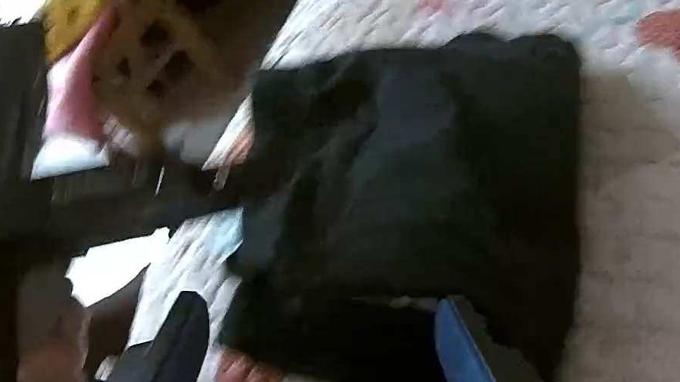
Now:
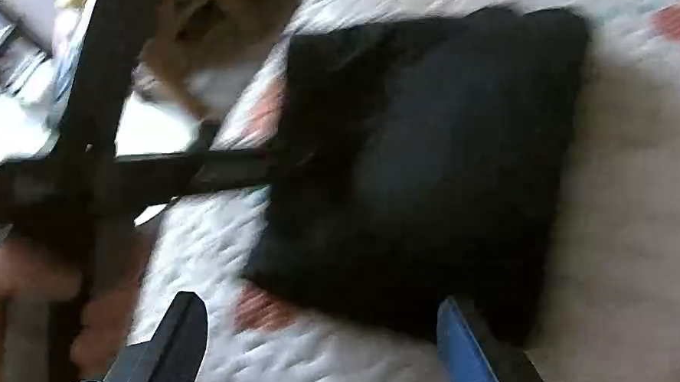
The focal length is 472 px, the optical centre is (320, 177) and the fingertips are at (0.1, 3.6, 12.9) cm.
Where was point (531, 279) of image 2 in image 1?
[540, 325]
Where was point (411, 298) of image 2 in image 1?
[406, 342]
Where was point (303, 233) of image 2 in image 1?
[283, 283]
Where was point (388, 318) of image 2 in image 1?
[381, 373]
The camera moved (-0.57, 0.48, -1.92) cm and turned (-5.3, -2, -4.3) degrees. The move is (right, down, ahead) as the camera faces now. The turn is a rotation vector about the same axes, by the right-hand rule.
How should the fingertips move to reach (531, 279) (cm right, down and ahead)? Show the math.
Match in image 1: (540, 325)
Lens distortion: too large to triangulate
Estimated depth ≈ 18.7 cm
Right of the camera ≈ 9.1 cm
Down from the camera ≈ 4.4 cm
Offset = (right, down, depth) - fingertips = (9.1, 4.4, 18.7) - (0.1, 3.6, 12.9) = (9.0, 0.8, 5.8) cm
Between the fingers? no
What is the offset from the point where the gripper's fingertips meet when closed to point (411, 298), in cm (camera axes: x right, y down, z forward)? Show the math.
Match in image 1: (406, 342)
Lens distortion: too large to triangulate
Estimated depth ≈ 21.0 cm
Right of the camera ≈ 4.2 cm
Down from the camera ≈ 5.6 cm
Offset = (right, down, depth) - fingertips = (4.2, 5.6, 21.0) - (0.1, 3.6, 12.9) = (4.1, 2.0, 8.1) cm
Between the fingers? no
